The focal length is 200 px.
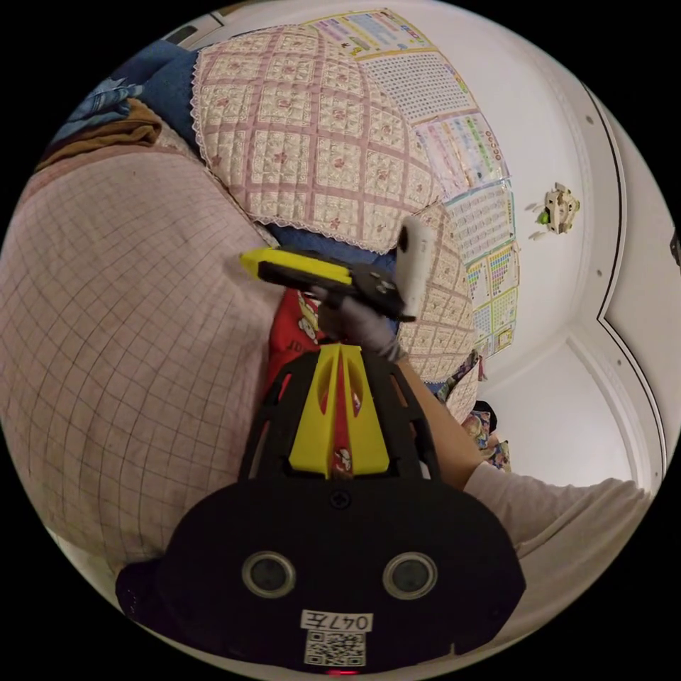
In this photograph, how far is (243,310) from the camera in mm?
295

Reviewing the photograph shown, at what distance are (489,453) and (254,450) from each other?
280.6cm

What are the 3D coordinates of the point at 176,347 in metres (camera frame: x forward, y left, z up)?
(0.172, 0.180, -0.002)

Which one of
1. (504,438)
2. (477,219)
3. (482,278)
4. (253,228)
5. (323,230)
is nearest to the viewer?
(253,228)

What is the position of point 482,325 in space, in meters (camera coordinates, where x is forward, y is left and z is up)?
(1.723, -1.423, 0.193)

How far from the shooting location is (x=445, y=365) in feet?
3.91

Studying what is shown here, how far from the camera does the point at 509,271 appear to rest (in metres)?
1.30

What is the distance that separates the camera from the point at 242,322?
28.2 centimetres

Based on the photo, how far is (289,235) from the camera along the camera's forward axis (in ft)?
1.72

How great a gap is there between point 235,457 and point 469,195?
1.60 metres

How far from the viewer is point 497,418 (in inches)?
85.19

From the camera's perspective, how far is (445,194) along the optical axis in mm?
907

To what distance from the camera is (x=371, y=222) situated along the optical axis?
58.3 cm

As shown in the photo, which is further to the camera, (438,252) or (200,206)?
(438,252)

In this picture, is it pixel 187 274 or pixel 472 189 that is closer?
pixel 187 274

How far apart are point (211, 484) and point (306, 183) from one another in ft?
2.10

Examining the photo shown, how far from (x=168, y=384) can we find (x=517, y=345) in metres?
3.14

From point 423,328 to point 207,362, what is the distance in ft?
2.96

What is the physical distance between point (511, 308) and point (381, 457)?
2346mm

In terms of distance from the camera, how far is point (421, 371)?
106.5cm

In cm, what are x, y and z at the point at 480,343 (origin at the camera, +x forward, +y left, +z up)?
(191.8, -154.6, 1.5)

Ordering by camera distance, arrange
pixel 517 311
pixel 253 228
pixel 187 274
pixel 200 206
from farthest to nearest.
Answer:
pixel 517 311
pixel 253 228
pixel 200 206
pixel 187 274

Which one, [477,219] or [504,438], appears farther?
[504,438]
